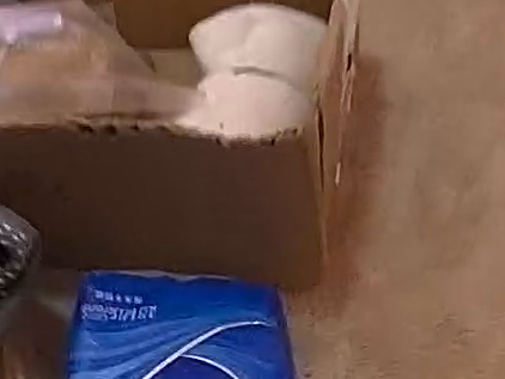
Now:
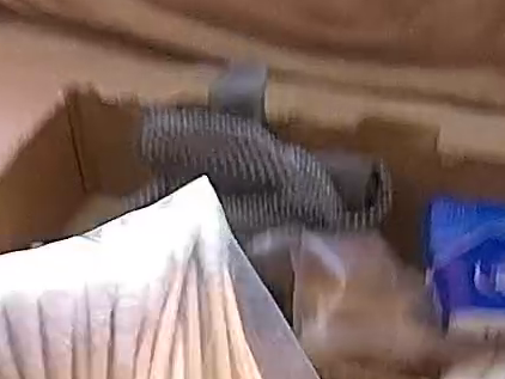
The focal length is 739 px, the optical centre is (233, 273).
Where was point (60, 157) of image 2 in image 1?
out of view
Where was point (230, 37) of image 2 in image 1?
out of view
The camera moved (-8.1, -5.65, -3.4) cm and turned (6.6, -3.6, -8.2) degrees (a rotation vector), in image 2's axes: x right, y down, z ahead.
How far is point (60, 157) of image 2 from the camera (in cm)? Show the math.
In image 1: out of view, so can't triangulate
Depth by eye ≈ 35.1 cm
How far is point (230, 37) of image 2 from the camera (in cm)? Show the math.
In image 1: out of view, so can't triangulate
Depth by eye ≈ 47.4 cm
